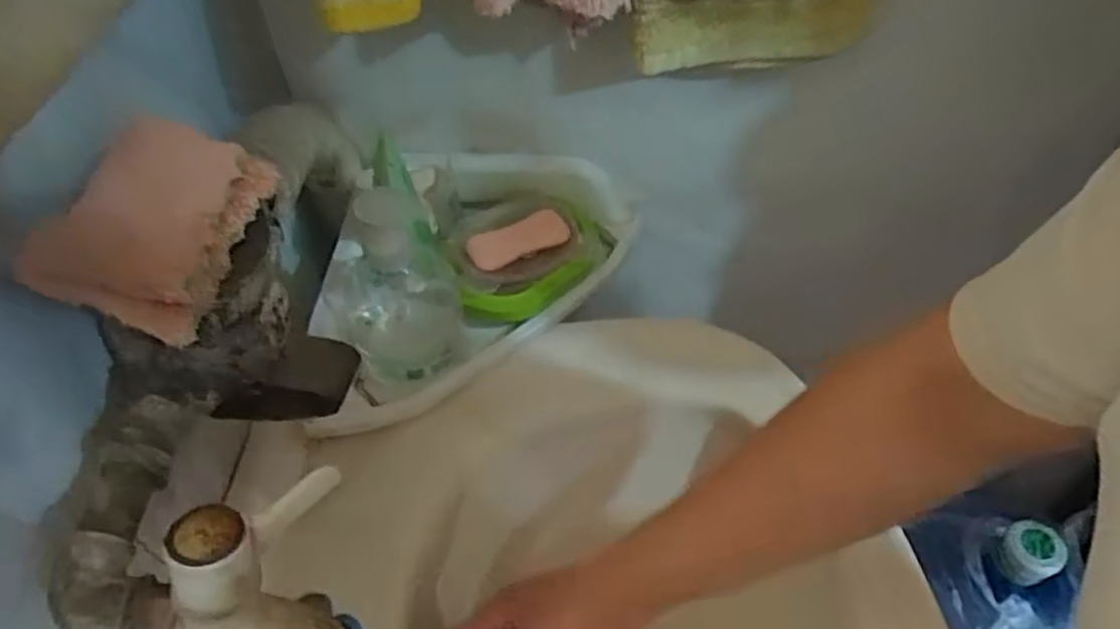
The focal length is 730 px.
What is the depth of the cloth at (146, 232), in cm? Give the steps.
Edges: (194, 127), (96, 309)
Actual size ≈ 9.1 cm
Size in the image = √((194 − 96)² + (309 − 127)²) = 207 px
Distance = focal length × actual size ÷ size in the image = 730 × 9.1 ÷ 207 = 32.1 cm
